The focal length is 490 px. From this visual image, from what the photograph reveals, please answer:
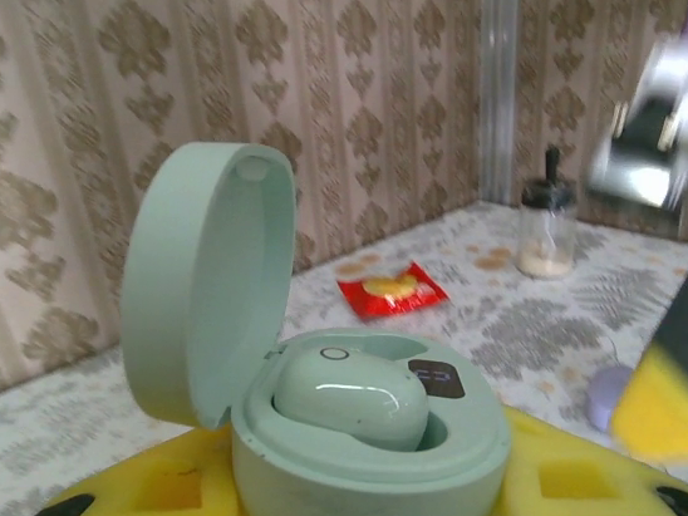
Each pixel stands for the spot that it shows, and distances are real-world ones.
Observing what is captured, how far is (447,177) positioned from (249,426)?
80.1cm

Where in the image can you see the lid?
(204, 281)

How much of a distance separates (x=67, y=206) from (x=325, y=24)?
365 millimetres

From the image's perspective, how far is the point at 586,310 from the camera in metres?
0.501

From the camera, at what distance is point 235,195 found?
7.9cm

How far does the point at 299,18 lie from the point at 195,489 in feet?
1.985

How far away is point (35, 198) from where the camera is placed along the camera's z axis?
46.0 cm

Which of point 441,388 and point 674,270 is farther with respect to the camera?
point 674,270

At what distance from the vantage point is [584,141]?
2.447ft

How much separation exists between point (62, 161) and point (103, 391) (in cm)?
21.7

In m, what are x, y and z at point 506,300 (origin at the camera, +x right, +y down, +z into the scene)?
(0.181, 0.047, 0.537)

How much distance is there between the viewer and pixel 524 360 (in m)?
0.433

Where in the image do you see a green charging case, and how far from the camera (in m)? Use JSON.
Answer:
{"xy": [373, 468], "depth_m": 0.053}

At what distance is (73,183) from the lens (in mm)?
476

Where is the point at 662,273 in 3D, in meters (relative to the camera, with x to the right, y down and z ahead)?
(0.376, 0.018, 0.558)

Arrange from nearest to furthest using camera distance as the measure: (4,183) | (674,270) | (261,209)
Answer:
(261,209) < (4,183) < (674,270)

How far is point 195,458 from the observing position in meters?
0.069

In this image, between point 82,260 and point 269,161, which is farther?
point 82,260

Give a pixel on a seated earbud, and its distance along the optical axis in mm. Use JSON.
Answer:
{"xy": [350, 401], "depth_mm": 62}

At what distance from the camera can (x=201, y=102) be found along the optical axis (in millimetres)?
533
